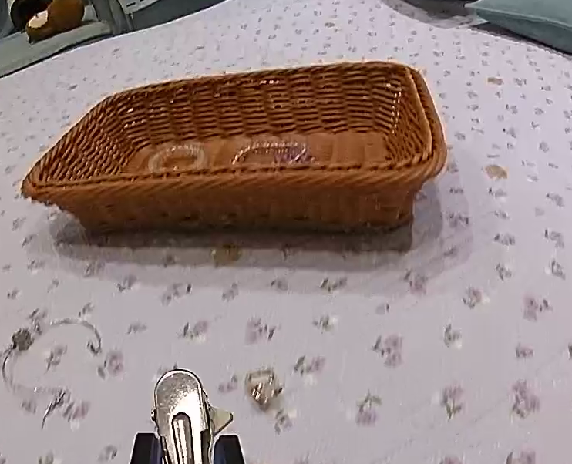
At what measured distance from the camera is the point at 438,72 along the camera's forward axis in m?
0.575

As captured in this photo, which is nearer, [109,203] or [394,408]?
[394,408]

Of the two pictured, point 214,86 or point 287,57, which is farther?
point 287,57

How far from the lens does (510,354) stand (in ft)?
0.695

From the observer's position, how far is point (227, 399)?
21.0 centimetres

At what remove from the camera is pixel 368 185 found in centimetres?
24.8

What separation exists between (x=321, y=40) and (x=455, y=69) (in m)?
0.250

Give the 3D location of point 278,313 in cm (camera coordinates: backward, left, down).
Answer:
(-25.6, 0.4, 4.4)

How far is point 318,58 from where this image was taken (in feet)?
2.220

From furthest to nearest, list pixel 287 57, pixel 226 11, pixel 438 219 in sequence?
1. pixel 226 11
2. pixel 287 57
3. pixel 438 219

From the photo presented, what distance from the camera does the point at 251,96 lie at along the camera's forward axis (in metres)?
0.417

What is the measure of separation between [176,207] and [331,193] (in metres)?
0.102

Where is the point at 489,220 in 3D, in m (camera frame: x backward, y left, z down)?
(-0.303, -0.140, -0.013)

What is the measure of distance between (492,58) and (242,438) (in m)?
0.615

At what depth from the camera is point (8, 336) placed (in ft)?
0.820

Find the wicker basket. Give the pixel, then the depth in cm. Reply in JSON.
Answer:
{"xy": [243, 200], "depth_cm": 28.9}

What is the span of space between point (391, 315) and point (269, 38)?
2.102ft

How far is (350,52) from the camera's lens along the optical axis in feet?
2.246

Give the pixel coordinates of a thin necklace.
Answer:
[50, 362]
